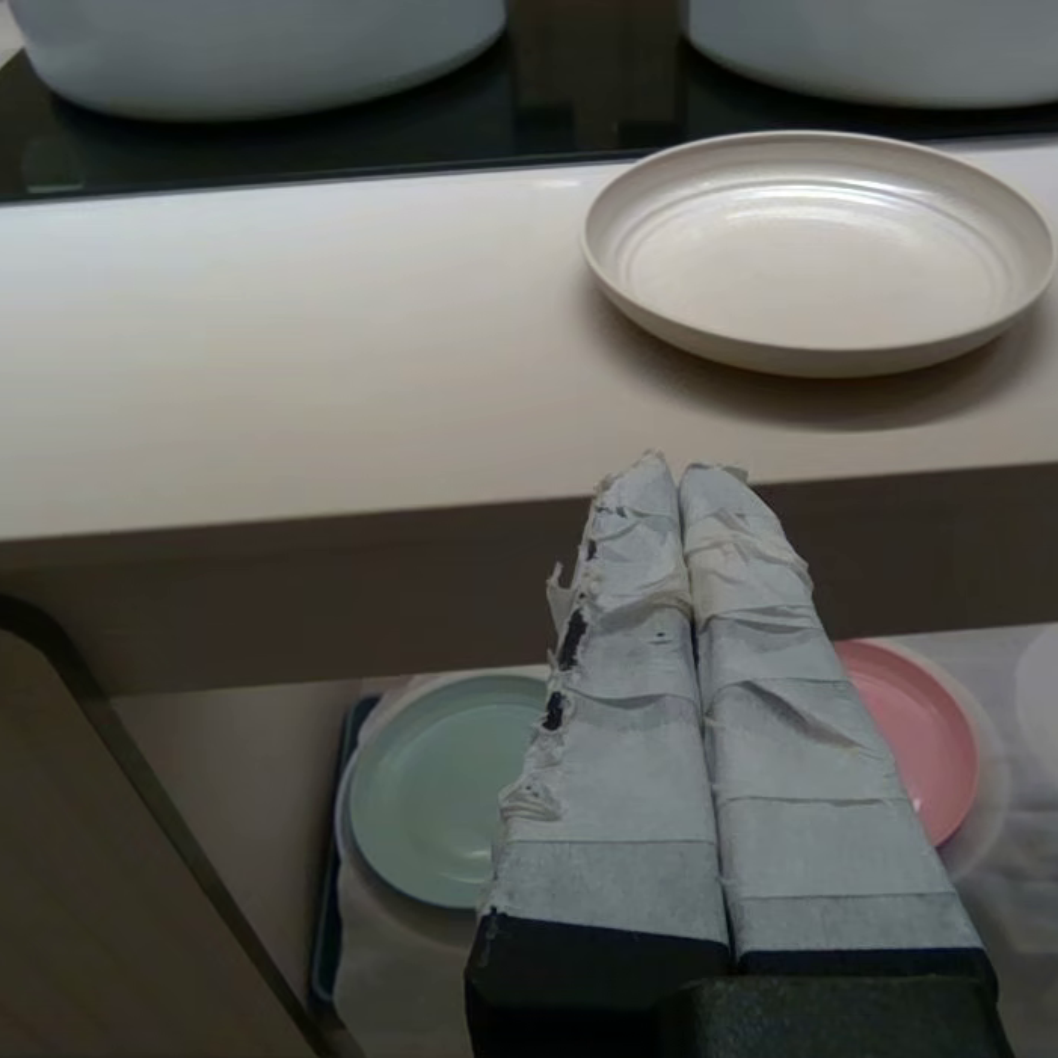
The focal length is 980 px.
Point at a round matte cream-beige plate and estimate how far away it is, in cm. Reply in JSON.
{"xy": [817, 254], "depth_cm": 44.9}
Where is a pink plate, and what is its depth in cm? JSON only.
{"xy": [925, 726], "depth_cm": 73.7}
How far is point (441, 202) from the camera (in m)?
0.50
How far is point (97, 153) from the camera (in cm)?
56.3
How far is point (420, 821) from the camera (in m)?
0.71
